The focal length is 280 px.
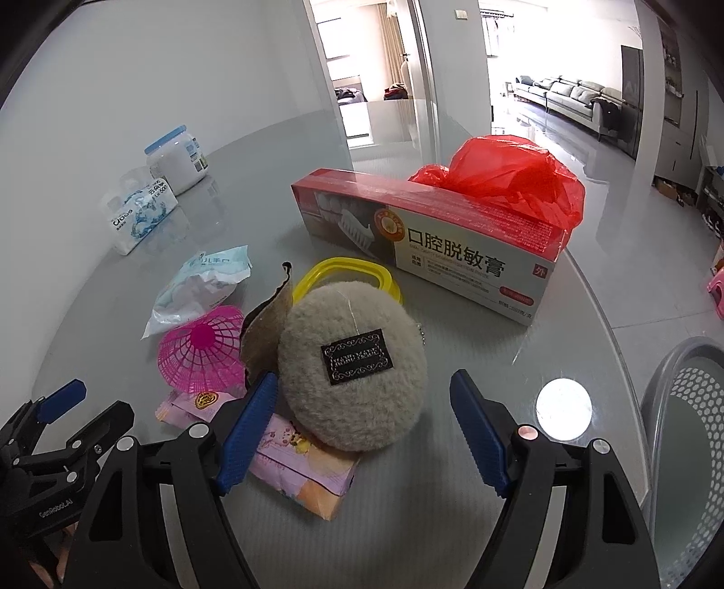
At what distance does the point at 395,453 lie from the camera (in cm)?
12.3

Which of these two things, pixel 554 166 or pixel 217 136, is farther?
pixel 217 136

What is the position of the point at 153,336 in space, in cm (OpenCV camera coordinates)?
(-20.6, 2.7, 21.6)

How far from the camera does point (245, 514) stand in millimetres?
110

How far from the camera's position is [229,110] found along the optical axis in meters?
1.212

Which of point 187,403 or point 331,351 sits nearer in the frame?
point 331,351

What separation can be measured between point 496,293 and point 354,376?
9.9 cm

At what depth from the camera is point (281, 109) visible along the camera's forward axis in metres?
1.556

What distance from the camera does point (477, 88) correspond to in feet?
4.789

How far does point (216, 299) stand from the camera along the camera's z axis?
7.88 inches

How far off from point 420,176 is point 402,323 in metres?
0.141

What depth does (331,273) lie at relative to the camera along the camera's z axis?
0.629 feet

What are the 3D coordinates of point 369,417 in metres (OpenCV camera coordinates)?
(0.002, 0.042, 0.102)

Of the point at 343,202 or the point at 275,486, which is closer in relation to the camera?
the point at 275,486

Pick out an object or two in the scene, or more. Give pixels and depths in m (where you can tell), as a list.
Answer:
- pink shuttlecock [202, 358]: 0.169 m
- grey perforated basket [688, 431]
- furry grey pouch [353, 363]: 0.105 m
- blue-white wipes pack [199, 286]: 0.191 m
- red plastic bag [512, 181]: 0.140 m
- pink wrapper [299, 458]: 0.106 m

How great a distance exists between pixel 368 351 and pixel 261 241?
217 millimetres

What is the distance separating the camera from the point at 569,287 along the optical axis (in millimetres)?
162

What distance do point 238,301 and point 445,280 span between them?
0.164 m
